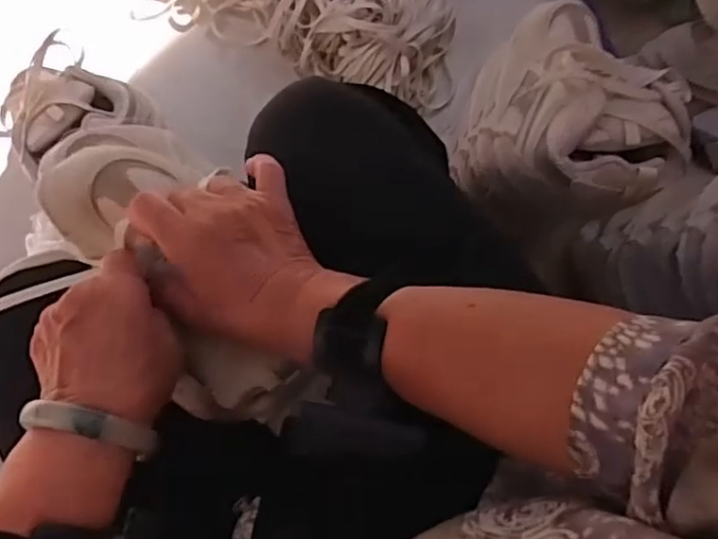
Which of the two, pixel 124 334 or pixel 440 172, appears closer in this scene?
pixel 124 334

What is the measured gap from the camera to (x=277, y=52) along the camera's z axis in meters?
0.841

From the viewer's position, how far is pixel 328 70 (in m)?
0.814

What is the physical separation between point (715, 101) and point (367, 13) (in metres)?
0.422

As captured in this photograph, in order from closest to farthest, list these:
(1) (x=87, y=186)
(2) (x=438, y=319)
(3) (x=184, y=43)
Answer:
(2) (x=438, y=319) → (1) (x=87, y=186) → (3) (x=184, y=43)

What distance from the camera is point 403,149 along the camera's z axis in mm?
467

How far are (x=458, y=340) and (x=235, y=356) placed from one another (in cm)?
16.4

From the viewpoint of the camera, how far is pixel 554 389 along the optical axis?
0.782 feet

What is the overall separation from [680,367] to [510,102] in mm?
391

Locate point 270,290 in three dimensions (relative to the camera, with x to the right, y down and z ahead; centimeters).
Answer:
(-4.7, 1.1, 33.1)

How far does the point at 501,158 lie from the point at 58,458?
15.67 inches

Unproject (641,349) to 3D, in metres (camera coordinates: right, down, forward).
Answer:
(0.100, 0.028, 0.226)

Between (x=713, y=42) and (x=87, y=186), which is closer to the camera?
(x=87, y=186)

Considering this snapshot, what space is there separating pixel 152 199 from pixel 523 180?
30.6 centimetres

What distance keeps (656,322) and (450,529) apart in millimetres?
111

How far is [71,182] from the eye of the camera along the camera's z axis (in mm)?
363

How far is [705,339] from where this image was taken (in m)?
0.206

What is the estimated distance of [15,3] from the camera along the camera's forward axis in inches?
34.92

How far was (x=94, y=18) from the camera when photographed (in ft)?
2.832

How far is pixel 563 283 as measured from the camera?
81.1 cm

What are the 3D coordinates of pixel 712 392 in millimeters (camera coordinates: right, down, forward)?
(116, 41, 208)

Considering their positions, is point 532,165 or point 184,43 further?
point 184,43

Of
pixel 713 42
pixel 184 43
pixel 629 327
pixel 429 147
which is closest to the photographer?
pixel 629 327
